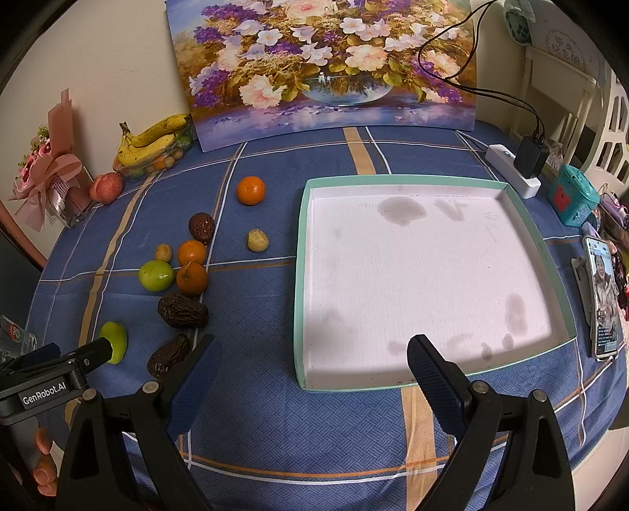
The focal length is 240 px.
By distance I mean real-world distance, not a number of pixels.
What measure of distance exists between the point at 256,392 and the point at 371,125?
1.530 ft

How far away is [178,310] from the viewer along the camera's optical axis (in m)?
0.208

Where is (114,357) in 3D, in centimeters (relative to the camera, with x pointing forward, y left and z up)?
(19.2, 22.6, -10.1)

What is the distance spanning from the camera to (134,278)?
0.887ft

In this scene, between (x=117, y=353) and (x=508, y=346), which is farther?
(x=117, y=353)

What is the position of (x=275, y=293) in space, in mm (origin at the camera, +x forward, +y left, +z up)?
(235, 37, -24)

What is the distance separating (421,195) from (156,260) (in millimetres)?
349

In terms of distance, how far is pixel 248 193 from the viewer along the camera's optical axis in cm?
28.9

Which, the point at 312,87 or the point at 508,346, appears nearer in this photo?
the point at 508,346

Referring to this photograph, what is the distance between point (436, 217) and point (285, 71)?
35.7 centimetres

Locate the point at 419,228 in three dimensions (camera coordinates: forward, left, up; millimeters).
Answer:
(253, -120, 47)

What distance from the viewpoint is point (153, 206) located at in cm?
35.1

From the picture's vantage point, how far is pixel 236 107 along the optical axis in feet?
1.200

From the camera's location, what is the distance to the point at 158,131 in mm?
378

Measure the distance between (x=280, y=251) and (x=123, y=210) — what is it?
38.3 centimetres

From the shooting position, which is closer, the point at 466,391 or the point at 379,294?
the point at 466,391

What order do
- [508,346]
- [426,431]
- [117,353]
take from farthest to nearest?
1. [117,353]
2. [508,346]
3. [426,431]

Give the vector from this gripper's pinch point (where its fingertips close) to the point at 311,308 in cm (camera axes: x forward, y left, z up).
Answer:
(8.9, 0.3, 0.1)

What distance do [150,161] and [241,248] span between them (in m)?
0.371

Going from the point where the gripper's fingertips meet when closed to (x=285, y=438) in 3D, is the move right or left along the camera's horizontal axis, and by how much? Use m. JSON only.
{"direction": "left", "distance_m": 0.024}

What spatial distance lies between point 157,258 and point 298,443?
10.39 inches

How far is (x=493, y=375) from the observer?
16.0cm

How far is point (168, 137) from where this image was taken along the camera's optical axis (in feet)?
1.273

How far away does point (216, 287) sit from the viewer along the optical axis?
247mm

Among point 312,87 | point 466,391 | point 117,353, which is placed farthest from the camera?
point 312,87

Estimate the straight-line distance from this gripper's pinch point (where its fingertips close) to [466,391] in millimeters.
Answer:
84

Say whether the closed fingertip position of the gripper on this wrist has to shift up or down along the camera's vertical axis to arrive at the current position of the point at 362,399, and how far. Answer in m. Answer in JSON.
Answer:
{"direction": "down", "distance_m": 0.069}
